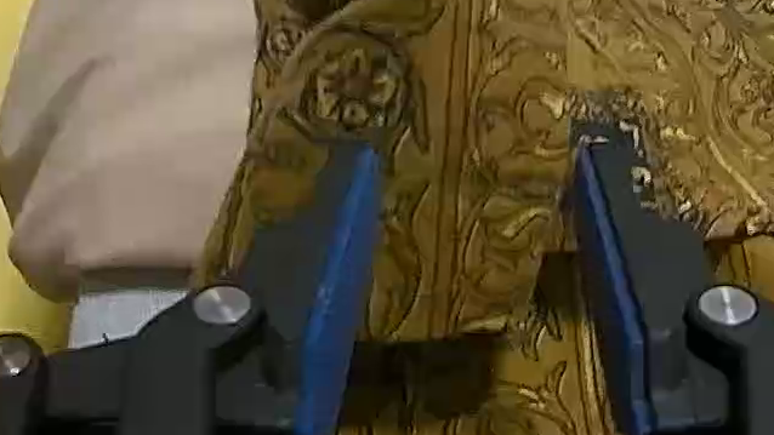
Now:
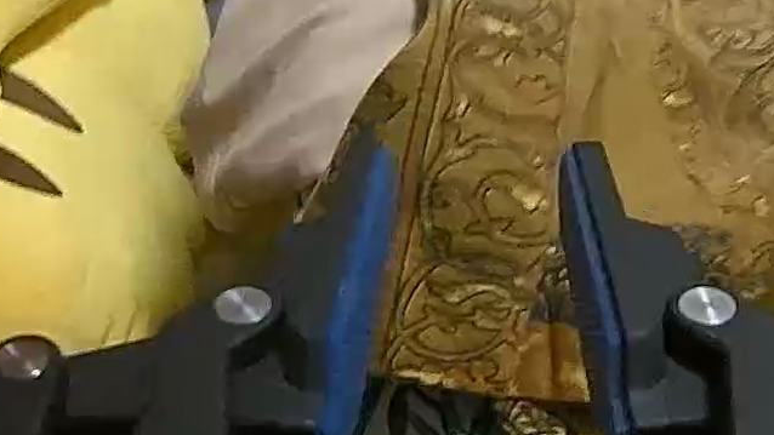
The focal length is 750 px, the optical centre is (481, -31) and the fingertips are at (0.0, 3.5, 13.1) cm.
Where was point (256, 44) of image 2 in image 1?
[43, 92]
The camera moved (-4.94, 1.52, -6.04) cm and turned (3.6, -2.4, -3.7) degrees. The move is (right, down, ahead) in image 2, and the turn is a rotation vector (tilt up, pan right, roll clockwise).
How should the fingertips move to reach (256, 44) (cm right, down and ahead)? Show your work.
In image 1: (43, 92)
Lens distortion: too large to triangulate
Depth by eye ≈ 27.0 cm
Right of the camera ≈ -8.4 cm
Down from the camera ≈ 2.8 cm
Offset = (right, down, depth) − fingertips = (-8.4, 2.8, 27.0) − (0.0, 3.5, 13.1) = (-8.4, -0.7, 13.9) cm
Is that point where the fingertips would close? no
